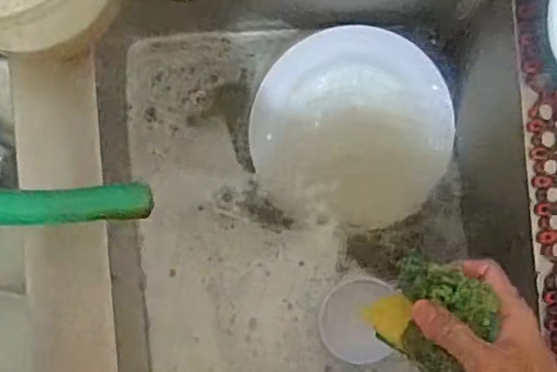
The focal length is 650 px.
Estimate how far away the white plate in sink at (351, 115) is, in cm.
71.4
